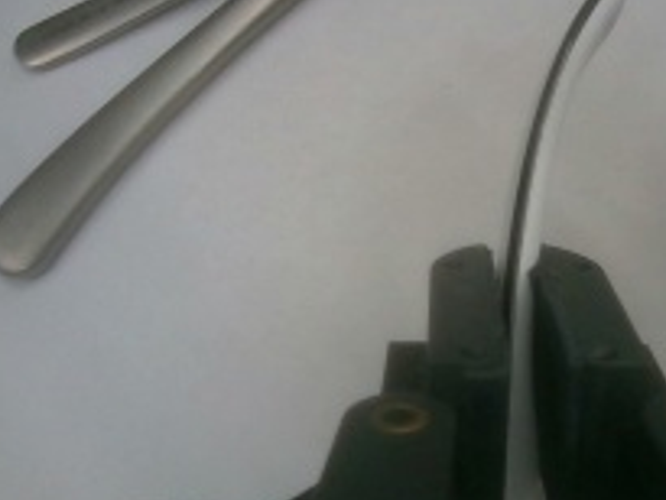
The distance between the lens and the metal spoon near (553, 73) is 162 millimetres.
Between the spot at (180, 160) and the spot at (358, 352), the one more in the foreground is the spot at (358, 352).
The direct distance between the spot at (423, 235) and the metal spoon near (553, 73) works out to 50 millimetres.
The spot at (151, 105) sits 184 millimetres from the camera.
